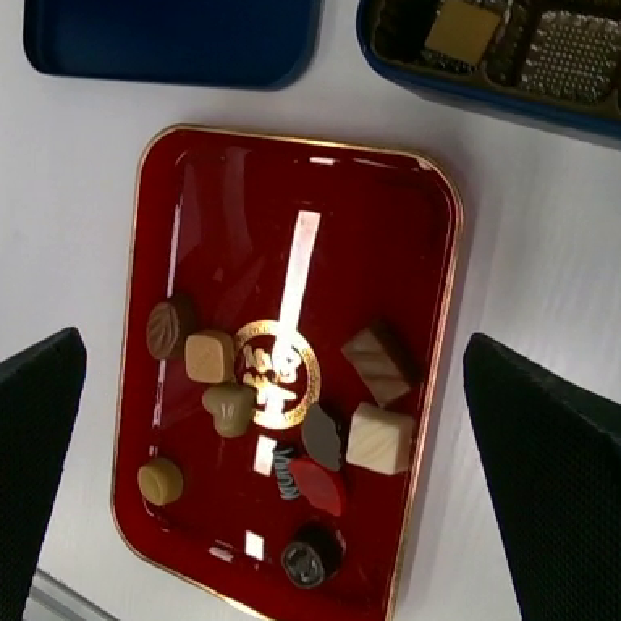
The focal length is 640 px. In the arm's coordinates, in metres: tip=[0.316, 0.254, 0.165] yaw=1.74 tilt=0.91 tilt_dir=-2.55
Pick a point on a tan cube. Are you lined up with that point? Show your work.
Tan cube: pixel (380, 432)
Going straight down, the gripper lands at: (435, 291)
Error right in the picture ≈ -0.020 m
Error up in the picture ≈ -0.063 m
Picture right, in the arm's axes = (cos(yaw), sin(yaw)) = (cos(1.74), sin(1.74)) = (-0.168, 0.986)
Picture up, in the arm's axes = (-sin(yaw), cos(yaw)) = (-0.986, -0.168)
Move = error right × picture right + error up × picture up = -0.020 × (-0.168, 0.986) + (-0.063) × (-0.986, -0.168) = (0.065, -0.009) m
Target = tip + move = (0.316, 0.254) + (0.065, -0.009) = (0.381, 0.245) m
Distance to move = √(0.065² + (-0.009)²) = 0.066 m
Lined up (within 0.02 m)? 0.066 ≥ 0.02, so no
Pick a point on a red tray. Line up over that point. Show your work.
Red tray: pixel (225, 196)
Going straight down, the gripper lands at: (435, 291)
Error right in the picture ≈ -0.108 m
Error up in the picture ≈ 0.044 m
Picture right, in the arm's axes = (cos(yaw), sin(yaw)) = (cos(1.74), sin(1.74)) = (-0.168, 0.986)
Picture up, in the arm's axes = (-sin(yaw), cos(yaw)) = (-0.986, -0.168)
Move = error right × picture right + error up × picture up = -0.108 × (-0.168, 0.986) + 0.044 × (-0.986, -0.168) = (-0.025, -0.114) m
Target = tip + move = (0.316, 0.254) + (-0.025, -0.114) = (0.291, 0.140) m
Distance to move = √((-0.025)² + (-0.114)²) = 0.117 m
Lined up before the move (within 0.02 m)? 0.117 ≥ 0.02, so no
